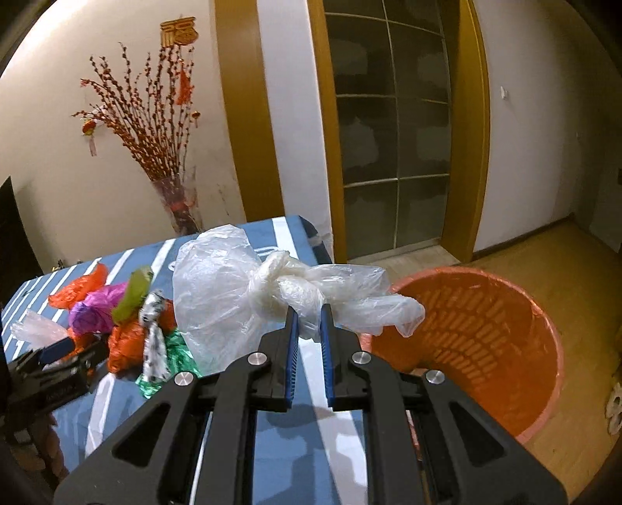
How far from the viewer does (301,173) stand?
940mm

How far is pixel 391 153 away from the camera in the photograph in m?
1.277

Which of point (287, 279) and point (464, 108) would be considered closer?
point (287, 279)

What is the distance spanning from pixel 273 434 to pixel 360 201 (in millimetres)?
1359

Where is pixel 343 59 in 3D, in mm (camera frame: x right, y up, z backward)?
(172, 1007, -946)

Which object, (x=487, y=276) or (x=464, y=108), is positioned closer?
(x=487, y=276)

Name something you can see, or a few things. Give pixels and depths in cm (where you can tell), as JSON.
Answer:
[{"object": "orange basket", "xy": [505, 349], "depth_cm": 26.8}, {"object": "wall", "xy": [58, 163]}, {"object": "knotted clear bag", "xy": [241, 287]}]

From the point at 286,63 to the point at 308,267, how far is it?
0.916m

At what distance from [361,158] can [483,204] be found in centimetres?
88.5

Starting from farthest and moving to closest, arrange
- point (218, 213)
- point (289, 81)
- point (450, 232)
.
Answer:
point (450, 232) → point (218, 213) → point (289, 81)

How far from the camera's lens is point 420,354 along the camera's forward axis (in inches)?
15.58

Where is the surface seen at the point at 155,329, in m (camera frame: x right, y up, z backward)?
(-0.165, -0.081, -0.207)

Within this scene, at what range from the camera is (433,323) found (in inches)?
14.28

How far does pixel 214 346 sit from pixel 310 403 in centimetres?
10.1

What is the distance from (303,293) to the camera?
0.121 m

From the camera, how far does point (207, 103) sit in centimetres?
70.2

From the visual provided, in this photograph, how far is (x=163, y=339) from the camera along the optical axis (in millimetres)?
211

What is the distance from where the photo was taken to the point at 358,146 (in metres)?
1.221
